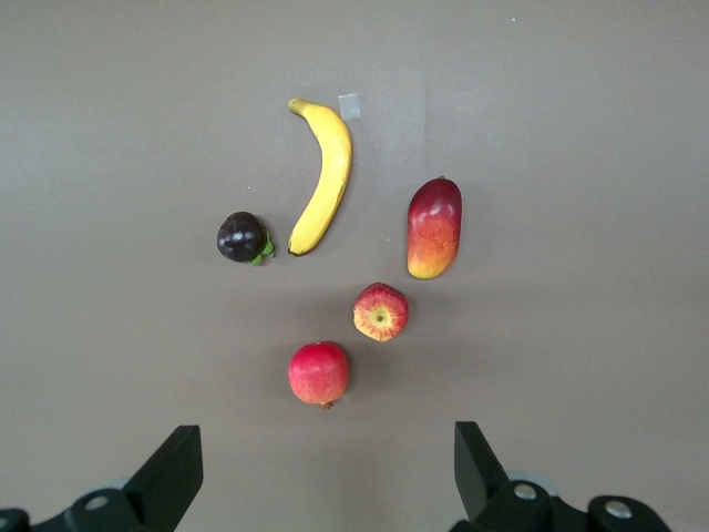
remaining TCP advance to the banana at x=328, y=128 (inches) ... 14.3
Euclidean distance to the mango-like fruit at x=437, y=202 from fingertips (inches) ... 14.5
the apple at x=380, y=305 horizontal side vs hand ... right
the banana at x=328, y=128 lateral offset relative to the gripper (inches; use signs: + is right) ... -1.0
sensor-to-apple at x=380, y=305 distance (inches) ... 20.3
the banana at x=328, y=128 vertical offset from gripper line, end-effector frame (inches; count up as positive) ... 7.9
